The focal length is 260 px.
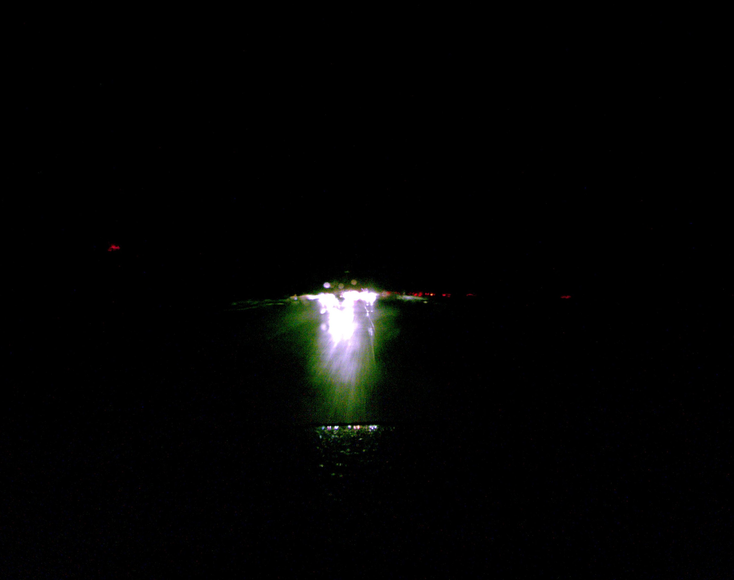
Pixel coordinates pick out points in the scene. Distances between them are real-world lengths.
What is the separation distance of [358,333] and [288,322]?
6.52 m

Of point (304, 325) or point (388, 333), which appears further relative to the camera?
point (304, 325)

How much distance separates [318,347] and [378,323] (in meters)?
5.58

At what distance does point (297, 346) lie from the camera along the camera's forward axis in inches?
326

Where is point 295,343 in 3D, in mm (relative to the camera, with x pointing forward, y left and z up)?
(8803, 2497, -1734)

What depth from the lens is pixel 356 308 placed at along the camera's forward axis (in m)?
25.9

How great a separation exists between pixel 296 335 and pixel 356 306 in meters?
18.2

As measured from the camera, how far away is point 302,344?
28.4 feet

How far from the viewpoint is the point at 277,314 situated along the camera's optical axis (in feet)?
70.3

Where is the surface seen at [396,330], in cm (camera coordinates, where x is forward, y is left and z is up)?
(1111, -120, -159)

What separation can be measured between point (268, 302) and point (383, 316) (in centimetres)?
3358

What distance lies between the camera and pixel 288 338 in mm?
9972

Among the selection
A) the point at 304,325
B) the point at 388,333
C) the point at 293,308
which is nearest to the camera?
the point at 388,333

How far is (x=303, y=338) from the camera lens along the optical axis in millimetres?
9695

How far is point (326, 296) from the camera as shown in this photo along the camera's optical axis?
68.6 meters

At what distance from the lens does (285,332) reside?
37.7ft

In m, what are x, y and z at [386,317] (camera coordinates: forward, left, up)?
(16.58, -1.17, -1.56)

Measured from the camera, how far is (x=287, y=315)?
20676mm

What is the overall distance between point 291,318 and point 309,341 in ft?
30.3

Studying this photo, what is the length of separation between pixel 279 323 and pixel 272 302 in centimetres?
3507

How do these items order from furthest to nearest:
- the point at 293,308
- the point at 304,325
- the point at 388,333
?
the point at 293,308, the point at 304,325, the point at 388,333
